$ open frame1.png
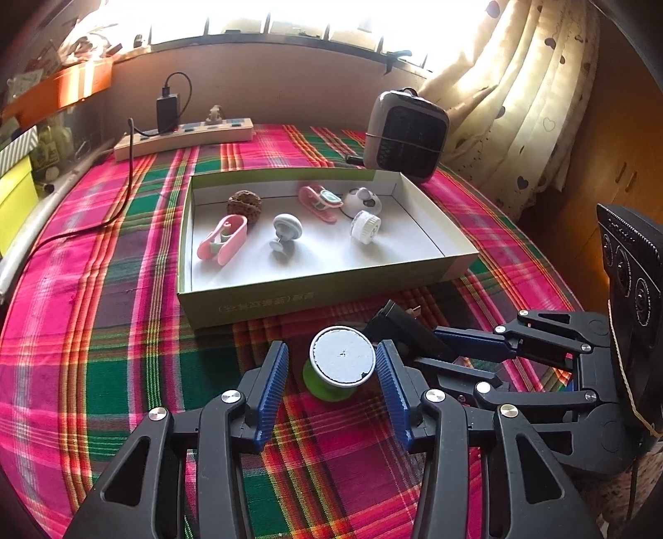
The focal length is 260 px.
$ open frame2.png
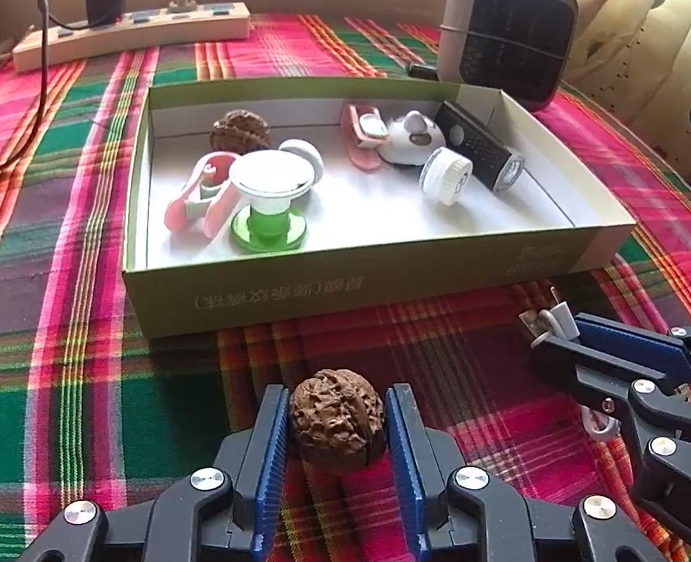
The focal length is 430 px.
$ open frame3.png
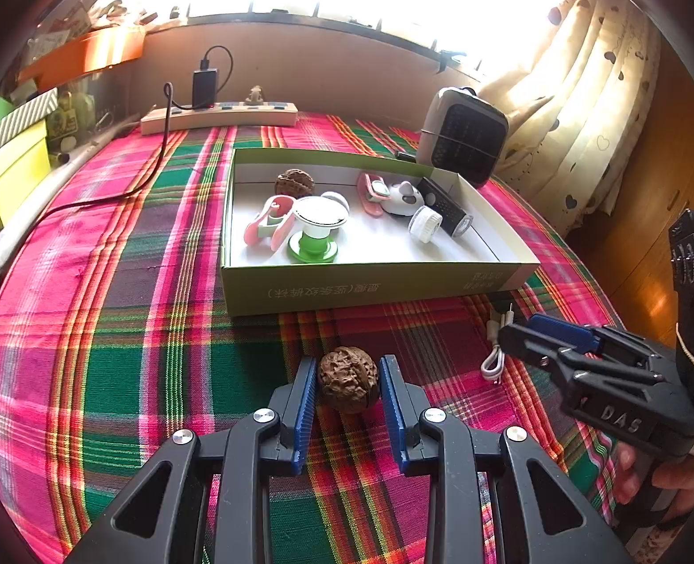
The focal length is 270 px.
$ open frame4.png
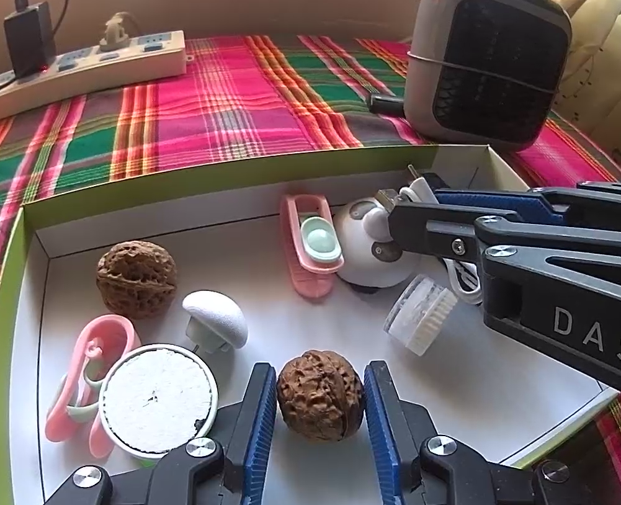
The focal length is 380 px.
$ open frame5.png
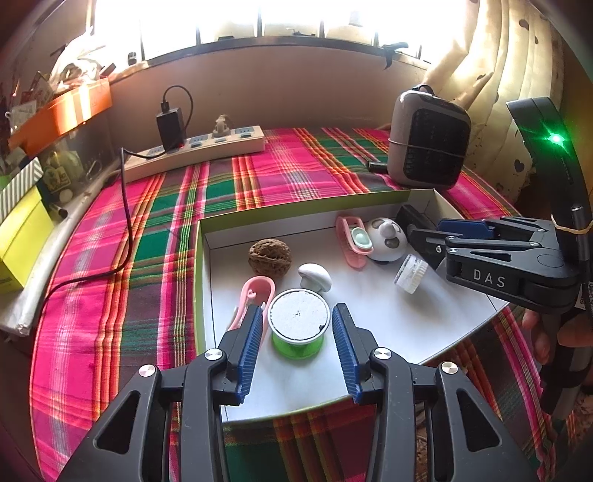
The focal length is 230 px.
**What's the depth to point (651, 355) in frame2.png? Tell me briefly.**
About 12.4cm from the camera.

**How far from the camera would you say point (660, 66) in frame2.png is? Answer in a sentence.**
That's 55.7cm.

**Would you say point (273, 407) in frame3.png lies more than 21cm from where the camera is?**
no

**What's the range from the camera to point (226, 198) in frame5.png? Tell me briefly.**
Estimated at 24.7cm.

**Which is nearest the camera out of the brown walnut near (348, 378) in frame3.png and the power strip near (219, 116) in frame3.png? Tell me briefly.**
Should be the brown walnut.

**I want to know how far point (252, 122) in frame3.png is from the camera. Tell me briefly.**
Looks like 34.7cm.

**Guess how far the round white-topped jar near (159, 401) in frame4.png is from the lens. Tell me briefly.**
Roughly 8.9cm from the viewpoint.

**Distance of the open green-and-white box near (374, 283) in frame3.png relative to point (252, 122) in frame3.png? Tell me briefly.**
About 35.5cm apart.

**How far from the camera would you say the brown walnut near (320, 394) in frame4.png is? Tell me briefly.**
Close to 10.3cm.

